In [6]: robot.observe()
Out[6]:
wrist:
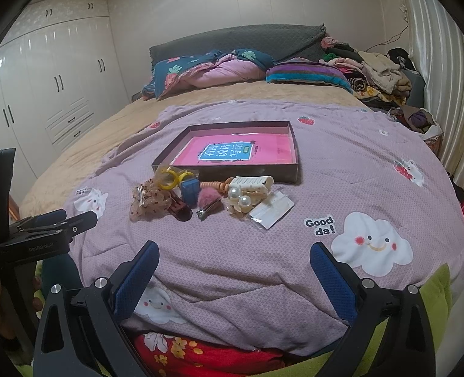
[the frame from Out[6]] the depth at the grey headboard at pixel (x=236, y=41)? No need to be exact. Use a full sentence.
From where the picture was taken, the grey headboard at pixel (x=236, y=41) is about 64 inches away.
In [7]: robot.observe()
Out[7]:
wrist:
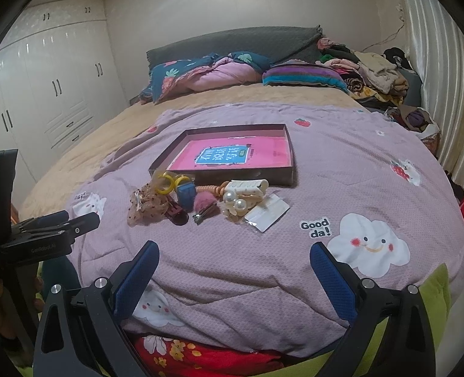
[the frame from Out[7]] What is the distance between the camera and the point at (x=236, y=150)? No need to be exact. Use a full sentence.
The camera sees the point at (x=236, y=150) at a depth of 18 inches.
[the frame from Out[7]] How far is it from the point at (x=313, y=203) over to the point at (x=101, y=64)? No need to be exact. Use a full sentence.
In the real scene, the point at (x=313, y=203) and the point at (x=101, y=64) are separated by 125 inches, point to point.
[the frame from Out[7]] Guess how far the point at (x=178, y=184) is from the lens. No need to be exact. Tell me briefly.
The depth of the point at (x=178, y=184) is 13 inches.
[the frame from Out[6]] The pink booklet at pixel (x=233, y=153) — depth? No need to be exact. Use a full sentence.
The scene depth at the pink booklet at pixel (x=233, y=153) is 17 inches.
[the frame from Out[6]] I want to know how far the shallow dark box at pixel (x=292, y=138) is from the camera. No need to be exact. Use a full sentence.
The shallow dark box at pixel (x=292, y=138) has a depth from the camera of 17 inches.
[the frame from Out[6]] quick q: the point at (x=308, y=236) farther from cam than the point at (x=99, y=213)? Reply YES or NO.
NO.
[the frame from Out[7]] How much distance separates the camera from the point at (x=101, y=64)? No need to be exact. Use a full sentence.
Along the camera's viewing axis, the point at (x=101, y=64) is 70 inches out.
